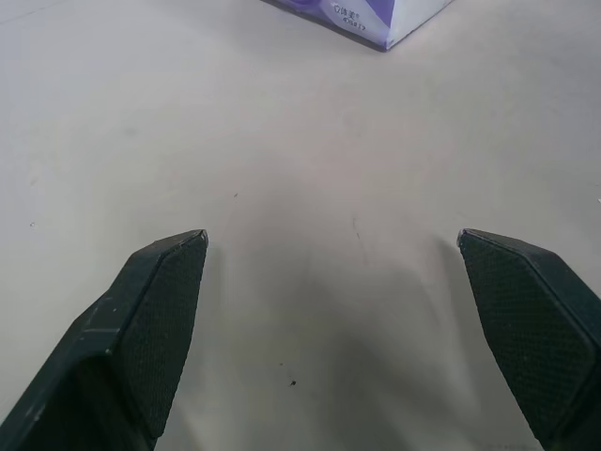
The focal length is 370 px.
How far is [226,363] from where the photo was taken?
0.095 metres

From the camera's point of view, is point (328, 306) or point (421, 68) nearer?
point (328, 306)

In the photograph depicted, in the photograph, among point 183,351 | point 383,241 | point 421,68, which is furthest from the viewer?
point 421,68

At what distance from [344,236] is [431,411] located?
0.174ft

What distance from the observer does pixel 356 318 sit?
3.99 inches

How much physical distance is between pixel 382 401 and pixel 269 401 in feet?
0.090

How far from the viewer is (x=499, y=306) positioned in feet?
0.266

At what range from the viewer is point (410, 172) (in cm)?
12.9

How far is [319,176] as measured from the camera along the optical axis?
13.0 cm

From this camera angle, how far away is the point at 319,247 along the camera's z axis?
114mm

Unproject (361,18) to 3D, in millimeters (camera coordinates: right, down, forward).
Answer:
(27, -95, 167)

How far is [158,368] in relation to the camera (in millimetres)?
67

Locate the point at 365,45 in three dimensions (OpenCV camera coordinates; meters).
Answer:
(0.031, -0.087, 0.176)

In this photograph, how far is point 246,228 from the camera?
0.389ft

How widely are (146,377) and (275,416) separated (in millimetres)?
38

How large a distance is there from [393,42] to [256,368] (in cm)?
15.5

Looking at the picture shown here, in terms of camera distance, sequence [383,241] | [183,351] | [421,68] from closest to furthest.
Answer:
[183,351]
[383,241]
[421,68]

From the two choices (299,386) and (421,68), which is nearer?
(299,386)

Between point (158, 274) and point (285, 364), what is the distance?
43 mm

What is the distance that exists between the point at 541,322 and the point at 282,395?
0.194 feet

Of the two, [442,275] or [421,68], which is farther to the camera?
[421,68]

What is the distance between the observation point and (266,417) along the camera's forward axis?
88 mm

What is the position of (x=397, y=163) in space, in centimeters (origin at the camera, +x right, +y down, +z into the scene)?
(3.4, -2.2, 13.2)
